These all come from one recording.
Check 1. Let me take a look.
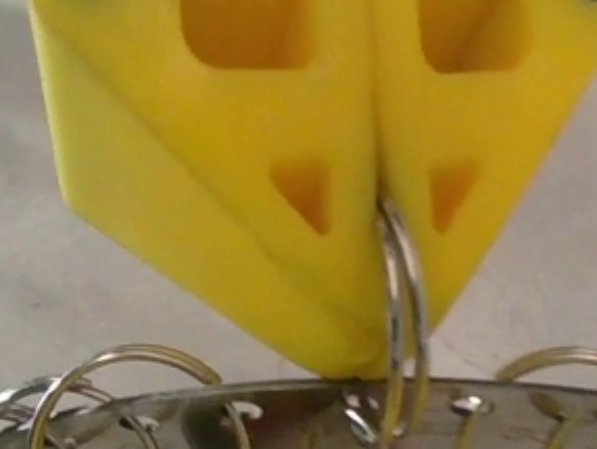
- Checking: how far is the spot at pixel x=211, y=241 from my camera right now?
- It's about 6.7cm away.
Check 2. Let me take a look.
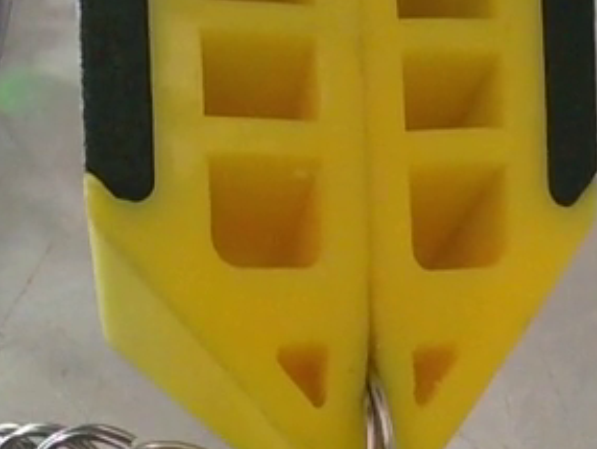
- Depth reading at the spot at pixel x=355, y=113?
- Roughly 8.1cm.
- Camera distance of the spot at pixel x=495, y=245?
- The camera is 8.4cm from the spot at pixel x=495, y=245.
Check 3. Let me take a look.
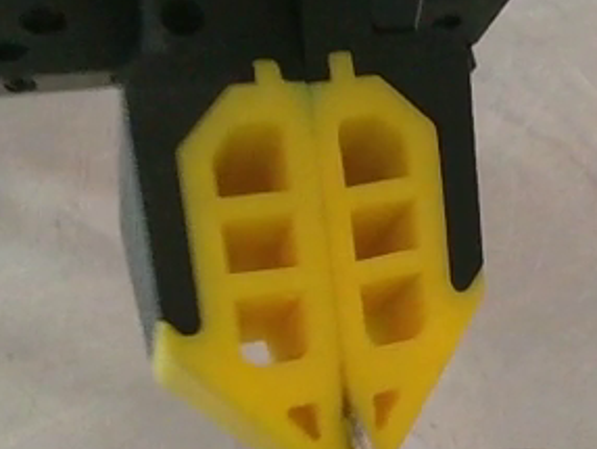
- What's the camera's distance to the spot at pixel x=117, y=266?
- 39.1cm from the camera.
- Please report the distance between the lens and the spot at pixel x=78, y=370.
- About 35.8cm.
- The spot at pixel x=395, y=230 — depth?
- About 12.7cm.
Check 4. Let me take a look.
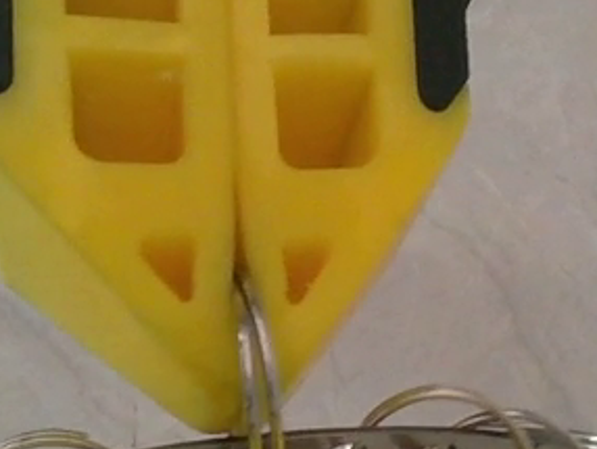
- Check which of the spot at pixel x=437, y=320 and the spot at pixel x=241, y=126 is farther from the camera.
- The spot at pixel x=437, y=320.
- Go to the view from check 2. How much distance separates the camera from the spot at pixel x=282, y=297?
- Approximately 7.7cm.
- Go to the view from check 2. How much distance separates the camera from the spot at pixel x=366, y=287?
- Its depth is about 7.8cm.
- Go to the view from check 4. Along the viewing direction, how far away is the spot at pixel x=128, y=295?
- Depth: 7.5cm.
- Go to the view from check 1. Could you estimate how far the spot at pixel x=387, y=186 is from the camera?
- I'd estimate 6.6cm.
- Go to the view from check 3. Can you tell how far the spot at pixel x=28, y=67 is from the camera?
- Roughly 14.0cm from the viewpoint.
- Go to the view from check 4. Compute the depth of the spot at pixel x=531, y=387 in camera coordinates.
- Looks like 40.9cm.
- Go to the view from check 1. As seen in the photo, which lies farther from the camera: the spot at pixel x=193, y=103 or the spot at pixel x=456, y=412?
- Looks like the spot at pixel x=456, y=412.
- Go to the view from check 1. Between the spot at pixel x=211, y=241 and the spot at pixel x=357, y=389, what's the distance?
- Somewhere around 2.4cm.
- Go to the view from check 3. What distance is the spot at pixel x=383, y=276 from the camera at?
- 12.1cm or so.
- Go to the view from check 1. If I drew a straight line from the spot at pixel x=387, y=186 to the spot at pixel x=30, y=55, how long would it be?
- That's roughly 39.2cm.
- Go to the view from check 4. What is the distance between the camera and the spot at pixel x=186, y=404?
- Somewhere near 8.0cm.
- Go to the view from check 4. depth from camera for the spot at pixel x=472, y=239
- 47.3cm or so.
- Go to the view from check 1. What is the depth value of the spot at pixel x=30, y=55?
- I'd say 42.3cm.
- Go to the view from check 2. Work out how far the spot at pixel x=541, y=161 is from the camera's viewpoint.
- It's roughly 8.4cm from the lens.
